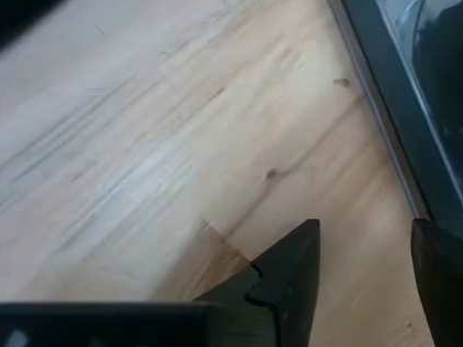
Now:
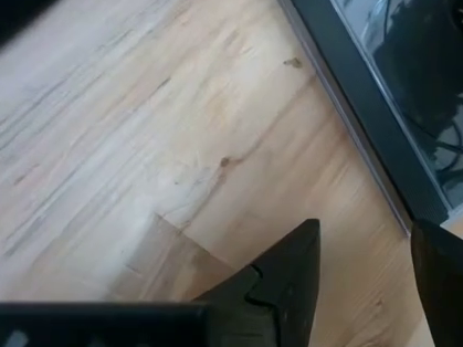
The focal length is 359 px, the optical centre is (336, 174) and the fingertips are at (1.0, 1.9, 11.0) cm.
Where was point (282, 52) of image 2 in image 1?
[333, 70]
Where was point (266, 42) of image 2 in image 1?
[319, 59]
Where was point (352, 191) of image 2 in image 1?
[390, 212]
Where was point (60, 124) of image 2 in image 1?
[119, 125]
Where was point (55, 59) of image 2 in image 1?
[119, 62]
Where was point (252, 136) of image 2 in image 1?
[299, 151]
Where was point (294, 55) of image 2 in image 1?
[344, 75]
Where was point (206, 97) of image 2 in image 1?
[257, 109]
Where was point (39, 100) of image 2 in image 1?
[101, 100]
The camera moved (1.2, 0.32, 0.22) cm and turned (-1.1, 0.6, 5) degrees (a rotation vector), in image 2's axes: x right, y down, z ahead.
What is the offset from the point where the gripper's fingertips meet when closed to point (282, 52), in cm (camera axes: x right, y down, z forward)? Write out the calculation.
Match in image 1: (333, 70)
Lens distortion: small
Corrected for the turn = (333, 70) rotated by (1.1, -0.6, -5) degrees = (320, 63)
Shift in x = 320 - 282 = 38 px
Pixels from centre = 320 - 336 = -16 px
Depth = (focal length × move right - pixels from centre × move ahead) / shift = (359 × 1.2 - (-16) × 0.22) / 38 = (430.8 - (-3.52)) / 38 = 434.32 / 38 = 11.4 cm
Right of the camera = (x - centre x) × depth / focal length = (282 - 336) × 11.4 / 359 = -1.7 cm
Down from the camera = (y - centre y) × depth / focal length = (52 - 174) × 11.4 / 359 = -3.9 cm
Offset = (right, down, depth) - fingertips = (-1.7, -3.9, 11.4) - (1.0, 1.9, 11.0) = (-2.7, -5.8, 0.4) cm
Is that point where the fingertips would close? no
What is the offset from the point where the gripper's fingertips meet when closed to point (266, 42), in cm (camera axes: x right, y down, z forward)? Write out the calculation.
Match in image 1: (319, 59)
Lens distortion: small
Corrected for the turn = (319, 59) rotated by (1.1, -0.6, -5) degrees = (305, 53)
Shift in x = 305 - 266 = 39 px
Pixels from centre = 305 - 336 = -31 px
Depth = (focal length × move right - pixels from centre × move ahead) / shift = (359 × 1.2 - (-31) × 0.22) / 39 = (430.8 - (-6.82)) / 39 = 437.62 / 39 = 11.2 cm
Right of the camera = (x - centre x) × depth / focal length = (266 - 336) × 11.2 / 359 = -2.2 cm
Down from the camera = (y - centre y) × depth / focal length = (42 - 174) × 11.2 / 359 = -4.1 cm
Offset = (right, down, depth) - fingertips = (-2.2, -4.1, 11.2) - (1.0, 1.9, 11.0) = (-3.2, -6.0, 0.2) cm
Is that point where the fingertips would close? no
